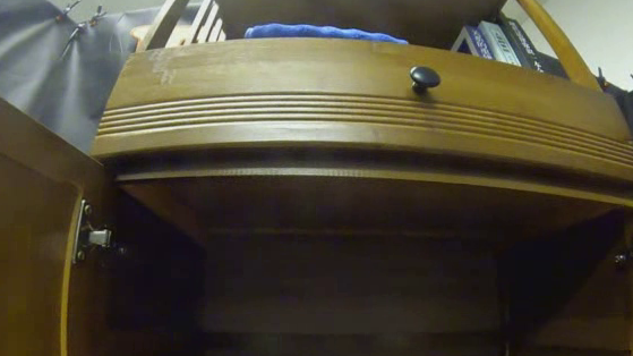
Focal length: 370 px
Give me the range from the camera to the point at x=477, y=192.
29.5 cm.
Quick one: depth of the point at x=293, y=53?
31.5 cm.
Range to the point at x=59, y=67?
71.4 cm.
